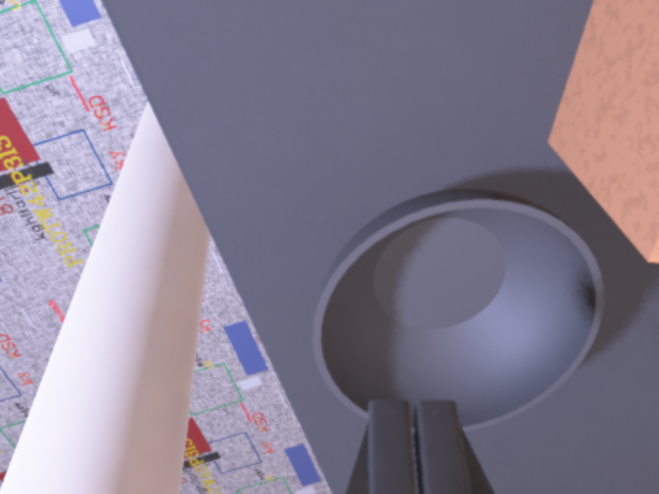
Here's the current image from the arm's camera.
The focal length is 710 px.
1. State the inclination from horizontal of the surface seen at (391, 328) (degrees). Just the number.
35
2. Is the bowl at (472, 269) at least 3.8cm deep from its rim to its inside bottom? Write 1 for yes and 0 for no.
0
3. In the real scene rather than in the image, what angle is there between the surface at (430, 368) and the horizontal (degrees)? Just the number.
46
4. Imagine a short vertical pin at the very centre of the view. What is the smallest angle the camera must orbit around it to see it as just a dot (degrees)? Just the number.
32
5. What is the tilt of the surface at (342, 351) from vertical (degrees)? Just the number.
30
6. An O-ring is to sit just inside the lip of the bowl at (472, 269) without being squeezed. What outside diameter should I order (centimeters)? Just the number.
8.0
